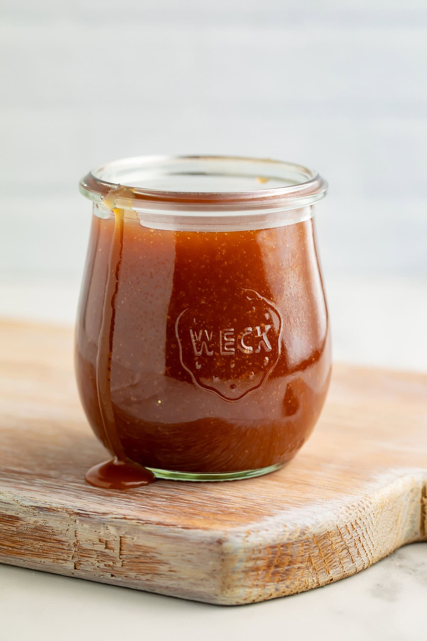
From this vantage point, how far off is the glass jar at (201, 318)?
314 mm
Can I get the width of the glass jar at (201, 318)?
67 mm
